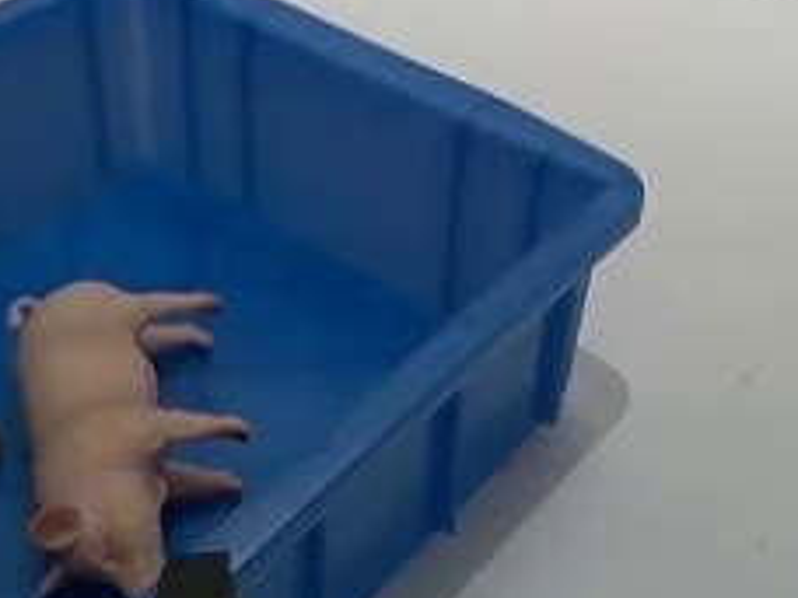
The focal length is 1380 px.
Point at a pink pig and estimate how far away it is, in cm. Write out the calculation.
Location: (99, 435)
Edges: (32, 444), (245, 427)
Span in the image = sqrt((245 - 32)^2 + (444 - 427)^2) = 214 px
Actual span: about 4.9 cm
Depth = focal length * actual span / span in the image = 1380 * 4.9 / 214 = 31.6 cm
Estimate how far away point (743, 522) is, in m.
0.35
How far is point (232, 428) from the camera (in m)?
0.32
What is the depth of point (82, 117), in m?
0.41
